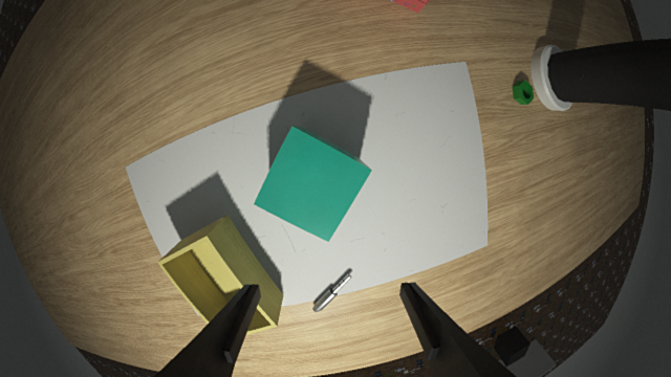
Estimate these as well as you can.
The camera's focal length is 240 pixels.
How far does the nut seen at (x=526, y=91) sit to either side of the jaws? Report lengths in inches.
9.3 inches to the right, approximately.
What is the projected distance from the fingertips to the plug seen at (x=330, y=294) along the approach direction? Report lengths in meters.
Close to 0.157 meters.
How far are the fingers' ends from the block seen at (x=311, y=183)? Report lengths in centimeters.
Around 10.2 centimeters to the block seen at (x=311, y=183).
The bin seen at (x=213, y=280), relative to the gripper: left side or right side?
Pretty sure it's left.
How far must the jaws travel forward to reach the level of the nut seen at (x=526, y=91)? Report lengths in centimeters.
15.3 centimeters.
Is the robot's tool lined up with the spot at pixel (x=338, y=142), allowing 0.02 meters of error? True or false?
false
